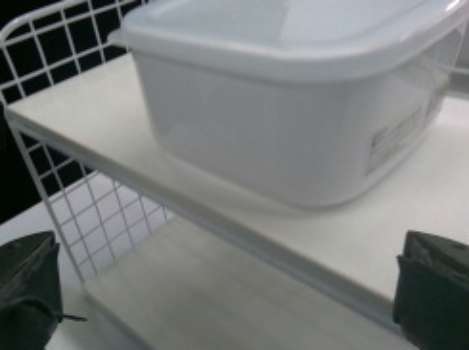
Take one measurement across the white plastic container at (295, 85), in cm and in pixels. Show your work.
Physical size ≈ 12.4 cm
Edge pixels: (148, 103), (439, 103)
Size in the image = 439 − 148 = 291 px
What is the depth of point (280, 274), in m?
0.386
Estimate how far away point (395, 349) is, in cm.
31.6
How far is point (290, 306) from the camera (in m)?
0.358
